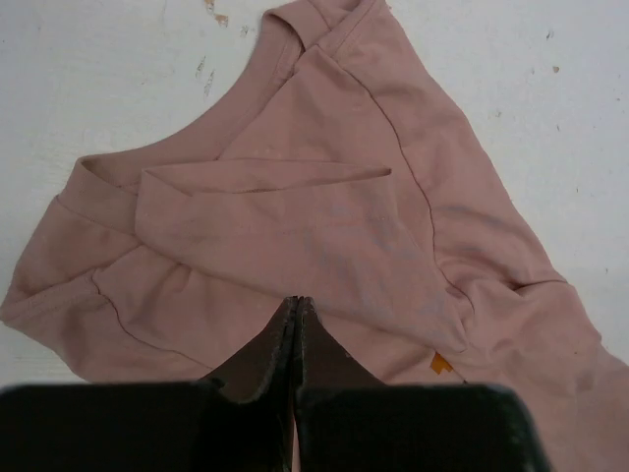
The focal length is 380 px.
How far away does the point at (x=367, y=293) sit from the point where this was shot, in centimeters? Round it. 26 centimeters.
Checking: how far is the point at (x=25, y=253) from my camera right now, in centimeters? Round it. 20 centimeters.
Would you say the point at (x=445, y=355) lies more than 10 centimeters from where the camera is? Yes.
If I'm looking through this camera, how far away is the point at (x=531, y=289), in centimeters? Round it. 30 centimeters.
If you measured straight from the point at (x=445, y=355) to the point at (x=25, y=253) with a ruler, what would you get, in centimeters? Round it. 27 centimeters.
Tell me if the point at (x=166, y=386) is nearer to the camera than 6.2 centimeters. Yes.
